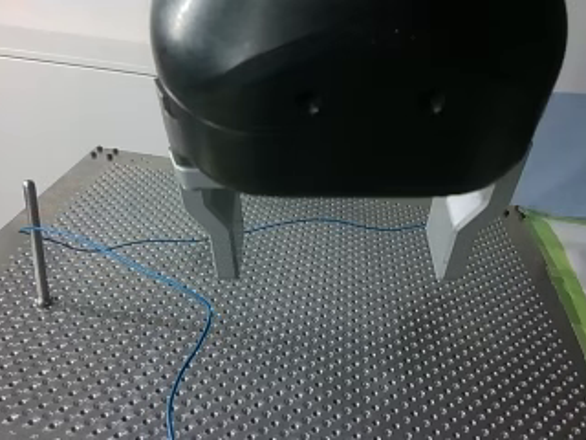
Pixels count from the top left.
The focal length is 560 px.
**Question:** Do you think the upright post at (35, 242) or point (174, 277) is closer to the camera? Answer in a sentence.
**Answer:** Comparing the upright post at (35, 242) with point (174, 277), the nearer to the camera is the upright post at (35, 242).

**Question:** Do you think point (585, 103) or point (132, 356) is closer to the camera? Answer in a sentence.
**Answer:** Comparing point (585, 103) with point (132, 356), the nearer to the camera is point (132, 356).

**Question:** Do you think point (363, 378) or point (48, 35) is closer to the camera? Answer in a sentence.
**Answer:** Comparing point (363, 378) with point (48, 35), the nearer to the camera is point (363, 378).

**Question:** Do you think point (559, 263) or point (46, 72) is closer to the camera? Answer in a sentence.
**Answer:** Comparing point (559, 263) with point (46, 72), the nearer to the camera is point (559, 263).

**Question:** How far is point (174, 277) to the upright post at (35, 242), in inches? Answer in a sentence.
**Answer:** The vector from point (174, 277) to the upright post at (35, 242) has a length of 7.1 inches.

